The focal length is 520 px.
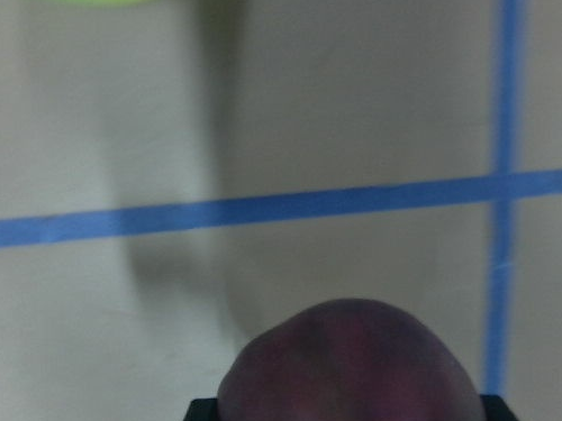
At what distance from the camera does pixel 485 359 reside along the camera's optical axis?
24.1 centimetres

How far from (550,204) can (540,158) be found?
2.2 centimetres

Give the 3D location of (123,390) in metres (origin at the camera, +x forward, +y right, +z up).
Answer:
(0.231, -0.070, -0.080)

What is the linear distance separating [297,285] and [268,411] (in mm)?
100

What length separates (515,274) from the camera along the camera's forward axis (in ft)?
0.772

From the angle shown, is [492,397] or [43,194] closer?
[492,397]

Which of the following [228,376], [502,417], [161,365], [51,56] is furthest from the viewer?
[161,365]

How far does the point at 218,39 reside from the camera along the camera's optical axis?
21.2 cm

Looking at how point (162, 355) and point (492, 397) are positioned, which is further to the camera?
point (162, 355)

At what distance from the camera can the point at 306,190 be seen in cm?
22.3

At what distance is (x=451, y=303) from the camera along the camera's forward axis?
0.771 ft

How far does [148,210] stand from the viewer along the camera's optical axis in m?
0.219

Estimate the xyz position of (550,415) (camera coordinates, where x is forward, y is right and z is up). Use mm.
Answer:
(249, 133, -102)

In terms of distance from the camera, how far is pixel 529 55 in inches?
8.69

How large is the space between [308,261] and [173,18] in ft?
0.370

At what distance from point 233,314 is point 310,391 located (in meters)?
0.103

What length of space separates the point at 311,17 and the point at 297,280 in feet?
0.360

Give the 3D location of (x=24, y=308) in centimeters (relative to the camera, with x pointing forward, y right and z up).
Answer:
(22.2, -10.8, -4.1)

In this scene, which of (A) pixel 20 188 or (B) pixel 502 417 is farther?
(A) pixel 20 188

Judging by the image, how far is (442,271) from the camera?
23.2cm

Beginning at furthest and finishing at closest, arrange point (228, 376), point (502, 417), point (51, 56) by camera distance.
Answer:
point (51, 56) > point (228, 376) > point (502, 417)

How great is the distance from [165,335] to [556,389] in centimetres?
18.9

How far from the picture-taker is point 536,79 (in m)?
0.223
